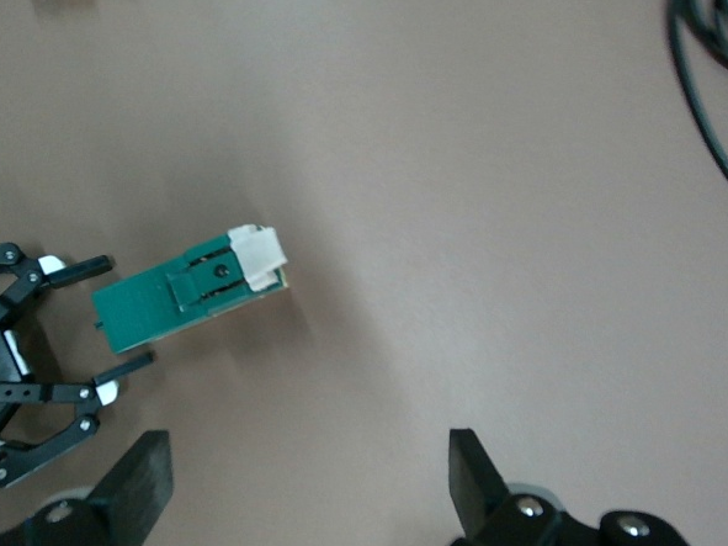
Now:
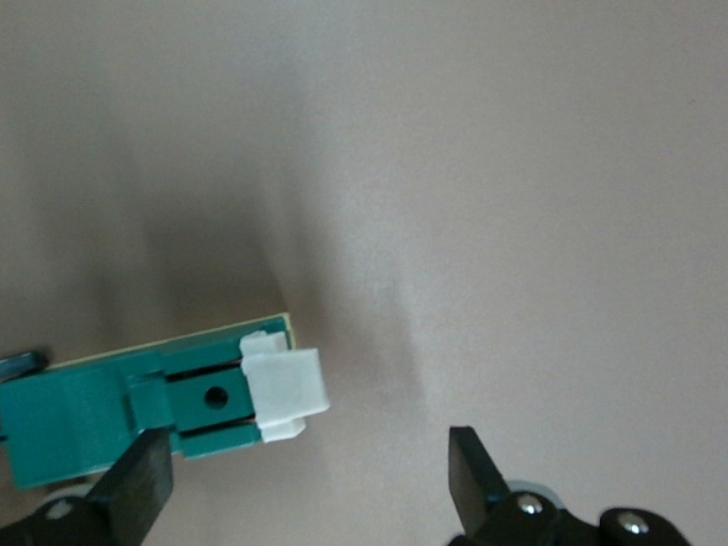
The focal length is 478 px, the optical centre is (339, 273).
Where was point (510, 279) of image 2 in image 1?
[413, 180]
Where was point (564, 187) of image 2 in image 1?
[440, 111]
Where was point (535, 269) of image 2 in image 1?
[429, 170]
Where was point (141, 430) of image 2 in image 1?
[180, 306]
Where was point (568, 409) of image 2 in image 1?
[471, 263]
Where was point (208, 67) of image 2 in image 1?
[189, 79]
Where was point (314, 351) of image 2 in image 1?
[272, 229]
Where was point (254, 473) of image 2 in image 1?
[261, 338]
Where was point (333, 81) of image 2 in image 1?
[270, 72]
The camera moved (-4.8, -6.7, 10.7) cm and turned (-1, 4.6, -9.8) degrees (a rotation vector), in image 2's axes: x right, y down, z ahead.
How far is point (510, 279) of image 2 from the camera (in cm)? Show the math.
Same point in image 1: (413, 180)
Lens distortion: small
Corrected for the turn = (413, 180) rotated by (1, -4.6, 9.8) degrees = (390, 183)
Disparity in x = 390 - 510 = -120 px
Pixels from centre = 390 - 339 = 51 px
Depth = (focal length * move right - pixels from centre * move ahead) / disparity = (478 * (-4.8) - 51 * 10.7) / (-120) = (-2294.4 - 545.7) / (-120) = -2840.1 / (-120) = 23.7 cm
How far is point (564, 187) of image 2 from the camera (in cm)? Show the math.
Same point in image 1: (440, 111)
Lens distortion: small
Corrected for the turn = (440, 111) rotated by (1, -4.6, 9.8) degrees = (428, 120)
Disparity in x = 428 - 564 = -136 px
Pixels from centre = 428 - 339 = 89 px
Depth = (focal length * move right - pixels from centre * move ahead) / disparity = (478 * (-4.8) - 89 * 10.7) / (-136) = (-2294.4 - 952.3) / (-136) = -3246.7 / (-136) = 23.9 cm
